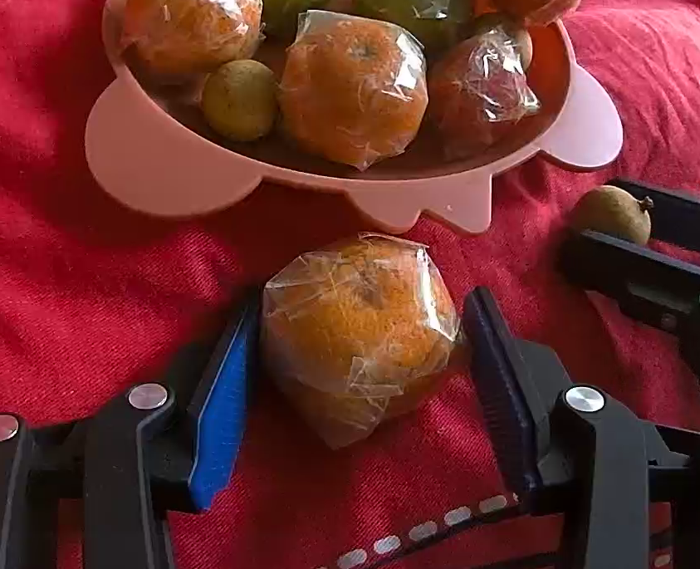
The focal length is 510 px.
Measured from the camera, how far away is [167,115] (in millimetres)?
113

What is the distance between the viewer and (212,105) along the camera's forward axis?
0.126m

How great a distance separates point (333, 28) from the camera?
11.8 centimetres

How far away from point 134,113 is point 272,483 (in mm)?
91

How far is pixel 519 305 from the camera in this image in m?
0.133

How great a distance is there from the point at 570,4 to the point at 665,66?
0.074 m

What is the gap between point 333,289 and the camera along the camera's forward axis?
0.101m

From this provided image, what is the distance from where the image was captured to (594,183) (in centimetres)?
15.3

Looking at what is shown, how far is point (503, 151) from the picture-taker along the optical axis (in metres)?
0.130

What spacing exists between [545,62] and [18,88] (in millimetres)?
169

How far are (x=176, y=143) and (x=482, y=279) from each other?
0.278 feet

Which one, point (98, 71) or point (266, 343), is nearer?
point (266, 343)

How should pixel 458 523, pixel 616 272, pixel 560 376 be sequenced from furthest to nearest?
pixel 616 272, pixel 458 523, pixel 560 376

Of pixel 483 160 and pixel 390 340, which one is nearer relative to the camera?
pixel 390 340

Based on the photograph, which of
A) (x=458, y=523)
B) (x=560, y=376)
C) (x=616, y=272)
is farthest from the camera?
(x=616, y=272)

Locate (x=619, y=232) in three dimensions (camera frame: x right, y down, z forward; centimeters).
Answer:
(8.0, -1.2, 13.6)

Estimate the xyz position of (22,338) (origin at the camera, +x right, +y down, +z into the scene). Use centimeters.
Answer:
(-7.3, 1.6, 9.8)

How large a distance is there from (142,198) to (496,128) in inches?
3.82

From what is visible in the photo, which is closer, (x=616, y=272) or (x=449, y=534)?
(x=449, y=534)

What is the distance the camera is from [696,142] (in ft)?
0.544

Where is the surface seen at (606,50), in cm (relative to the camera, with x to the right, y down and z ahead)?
(10.6, -9.1, 17.3)

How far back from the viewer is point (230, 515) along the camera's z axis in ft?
0.324

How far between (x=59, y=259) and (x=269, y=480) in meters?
0.069
